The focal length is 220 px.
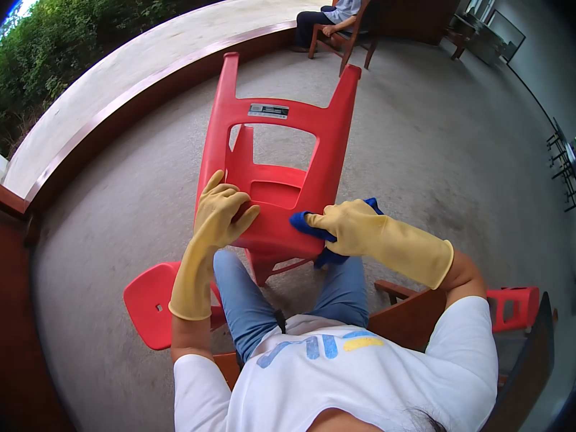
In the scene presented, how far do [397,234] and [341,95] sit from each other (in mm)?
329

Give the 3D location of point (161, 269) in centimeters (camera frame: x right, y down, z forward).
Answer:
(-43.6, 18.6, 66.0)

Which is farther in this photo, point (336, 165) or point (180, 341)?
point (336, 165)

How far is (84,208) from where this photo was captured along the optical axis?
122.8 cm

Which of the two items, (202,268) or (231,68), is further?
(231,68)

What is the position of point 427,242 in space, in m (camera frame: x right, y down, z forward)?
(0.227, 0.042, 0.307)

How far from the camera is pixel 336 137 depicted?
427 mm

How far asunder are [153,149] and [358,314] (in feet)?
5.555

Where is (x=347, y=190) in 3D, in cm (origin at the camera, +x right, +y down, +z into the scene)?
(36.6, -15.4, 131.7)

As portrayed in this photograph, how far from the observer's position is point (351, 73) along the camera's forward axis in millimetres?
454

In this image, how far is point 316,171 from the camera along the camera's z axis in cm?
41.0

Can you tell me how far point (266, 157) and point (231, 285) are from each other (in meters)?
0.959

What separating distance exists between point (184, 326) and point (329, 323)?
328 millimetres

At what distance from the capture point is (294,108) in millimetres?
432

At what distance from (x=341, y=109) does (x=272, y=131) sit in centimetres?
113.4

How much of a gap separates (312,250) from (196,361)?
0.299m

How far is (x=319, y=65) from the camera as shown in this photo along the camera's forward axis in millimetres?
1844

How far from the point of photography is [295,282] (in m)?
1.154

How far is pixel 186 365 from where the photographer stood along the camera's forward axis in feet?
0.843

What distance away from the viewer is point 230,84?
0.450 meters
